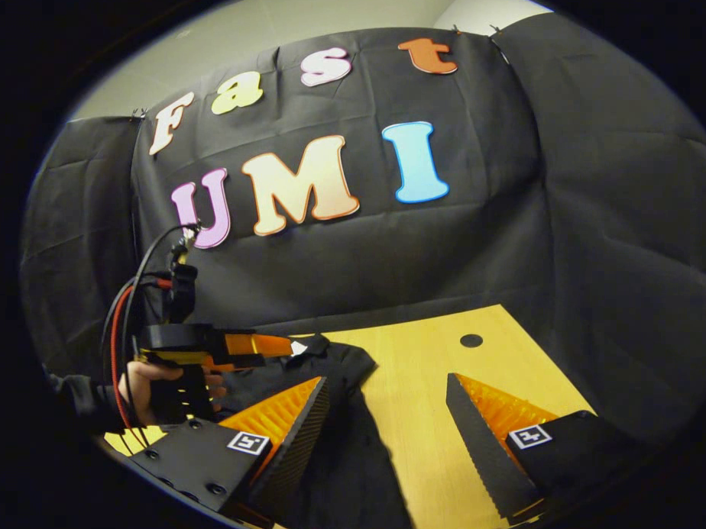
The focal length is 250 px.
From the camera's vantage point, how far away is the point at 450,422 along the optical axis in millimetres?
275

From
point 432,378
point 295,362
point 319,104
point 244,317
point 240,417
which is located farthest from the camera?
point 244,317

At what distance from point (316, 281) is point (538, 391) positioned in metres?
0.712

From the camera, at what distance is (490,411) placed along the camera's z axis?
82 millimetres

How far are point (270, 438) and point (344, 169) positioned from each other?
2.551 feet

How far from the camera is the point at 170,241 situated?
833 millimetres

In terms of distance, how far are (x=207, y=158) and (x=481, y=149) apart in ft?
3.099

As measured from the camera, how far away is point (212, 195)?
2.527 ft

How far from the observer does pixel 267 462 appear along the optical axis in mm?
56

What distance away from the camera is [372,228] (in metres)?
0.766

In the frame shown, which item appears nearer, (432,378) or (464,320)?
(432,378)

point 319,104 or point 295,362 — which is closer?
point 295,362

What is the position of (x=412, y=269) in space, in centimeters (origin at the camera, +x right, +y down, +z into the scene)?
(19.0, 1.7, 79.5)

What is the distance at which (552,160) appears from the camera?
574 mm

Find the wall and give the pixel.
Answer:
(622, 219)

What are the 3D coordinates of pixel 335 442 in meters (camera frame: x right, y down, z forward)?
(-0.034, 0.292, 0.280)

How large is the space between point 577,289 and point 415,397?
2.483 feet

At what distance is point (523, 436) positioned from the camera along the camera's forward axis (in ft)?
0.170
